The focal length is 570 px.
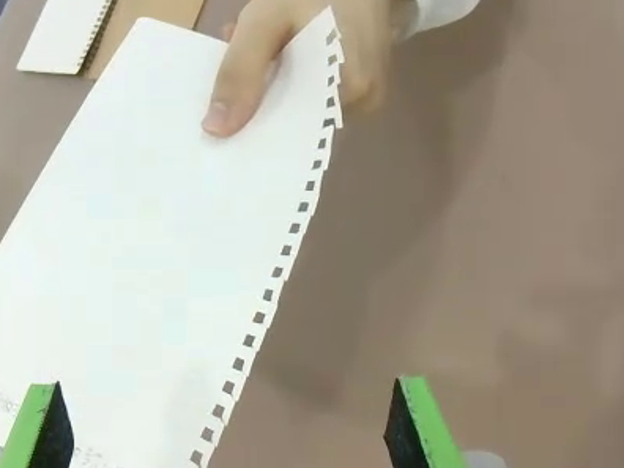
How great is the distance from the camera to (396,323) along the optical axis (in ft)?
1.331

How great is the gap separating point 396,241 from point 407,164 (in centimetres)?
5.9

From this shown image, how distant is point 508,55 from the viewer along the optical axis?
40.7 cm

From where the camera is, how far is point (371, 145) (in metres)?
0.440

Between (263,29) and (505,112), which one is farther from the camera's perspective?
(505,112)

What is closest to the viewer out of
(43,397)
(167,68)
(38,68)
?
(43,397)

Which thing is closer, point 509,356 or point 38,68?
point 509,356

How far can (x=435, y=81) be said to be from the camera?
42.7 cm

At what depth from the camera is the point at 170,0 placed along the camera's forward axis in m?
0.562

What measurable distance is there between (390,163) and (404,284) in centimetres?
9.2

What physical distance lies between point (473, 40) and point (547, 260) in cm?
17.8

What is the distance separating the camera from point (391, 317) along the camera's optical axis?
40.8cm

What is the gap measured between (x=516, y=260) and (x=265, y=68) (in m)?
0.225

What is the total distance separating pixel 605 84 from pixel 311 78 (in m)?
0.249

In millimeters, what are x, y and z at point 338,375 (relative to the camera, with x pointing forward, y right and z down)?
(415, 20, 104)

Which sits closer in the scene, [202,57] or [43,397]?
[43,397]

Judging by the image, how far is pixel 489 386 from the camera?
37.0 cm

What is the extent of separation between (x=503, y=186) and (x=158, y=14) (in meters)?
0.397

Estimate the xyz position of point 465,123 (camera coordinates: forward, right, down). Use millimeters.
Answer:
(412, 115, -81)

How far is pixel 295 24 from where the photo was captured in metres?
0.260

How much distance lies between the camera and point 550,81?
0.389 m

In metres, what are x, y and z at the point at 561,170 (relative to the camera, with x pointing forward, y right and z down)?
(0.376, 0.176, -0.043)

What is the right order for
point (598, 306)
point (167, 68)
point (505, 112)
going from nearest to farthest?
1. point (167, 68)
2. point (598, 306)
3. point (505, 112)
